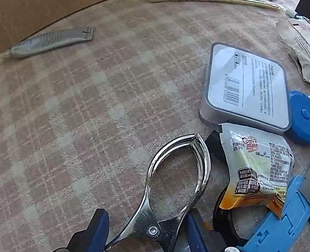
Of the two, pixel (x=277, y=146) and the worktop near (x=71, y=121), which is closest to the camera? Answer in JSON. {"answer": "pixel (x=277, y=146)"}
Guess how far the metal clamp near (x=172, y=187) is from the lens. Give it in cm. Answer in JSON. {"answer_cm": 12.7}
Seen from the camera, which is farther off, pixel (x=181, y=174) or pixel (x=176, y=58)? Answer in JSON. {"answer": "pixel (x=176, y=58)"}
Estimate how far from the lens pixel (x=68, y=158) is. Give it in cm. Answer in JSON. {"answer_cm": 13.6}
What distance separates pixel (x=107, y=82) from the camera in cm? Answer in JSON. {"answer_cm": 16.3}
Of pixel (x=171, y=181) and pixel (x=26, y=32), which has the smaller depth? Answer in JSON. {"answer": "pixel (x=171, y=181)"}
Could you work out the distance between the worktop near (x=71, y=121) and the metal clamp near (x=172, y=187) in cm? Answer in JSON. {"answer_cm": 9.1}
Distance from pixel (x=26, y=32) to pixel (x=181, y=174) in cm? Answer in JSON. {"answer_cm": 24.0}
